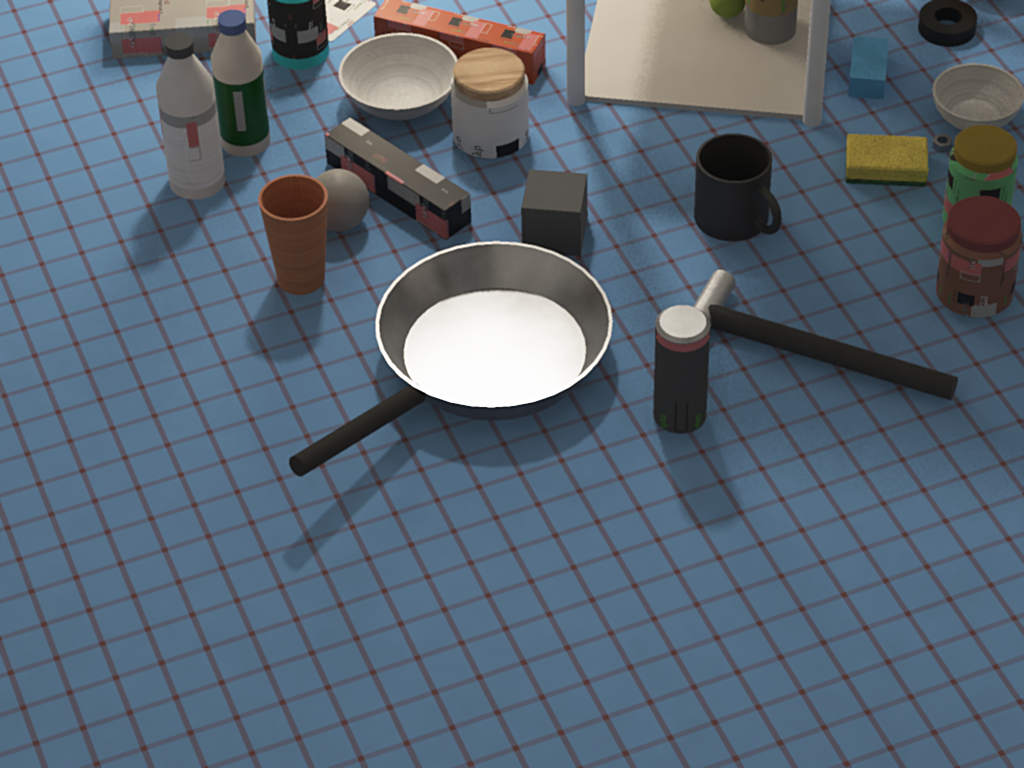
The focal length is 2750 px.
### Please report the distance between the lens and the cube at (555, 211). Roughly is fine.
The camera sees the cube at (555, 211) at a depth of 2.9 m.

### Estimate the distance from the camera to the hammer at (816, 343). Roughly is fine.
Measured from the camera, the hammer at (816, 343) is 2.8 m away.

